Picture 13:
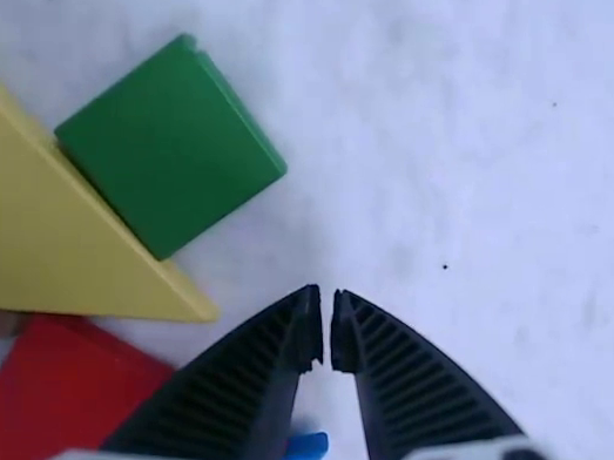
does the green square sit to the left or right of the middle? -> Left
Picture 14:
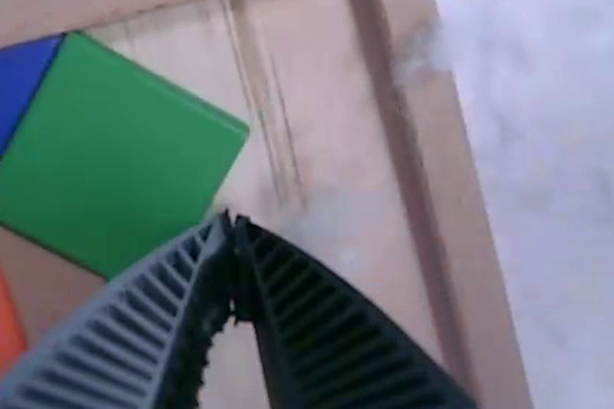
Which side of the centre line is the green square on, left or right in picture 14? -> Left
